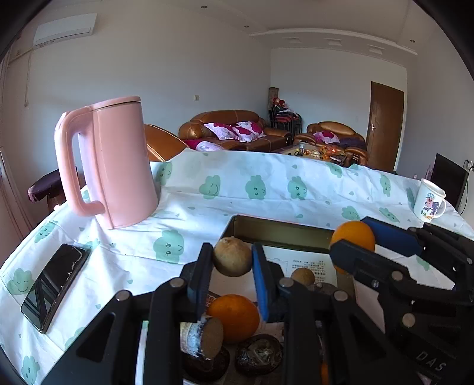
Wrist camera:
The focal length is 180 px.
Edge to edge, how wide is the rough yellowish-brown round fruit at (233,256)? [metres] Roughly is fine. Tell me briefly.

Approximately 0.02 metres.

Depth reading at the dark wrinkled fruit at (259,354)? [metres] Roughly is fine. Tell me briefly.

I'd estimate 0.10 metres.

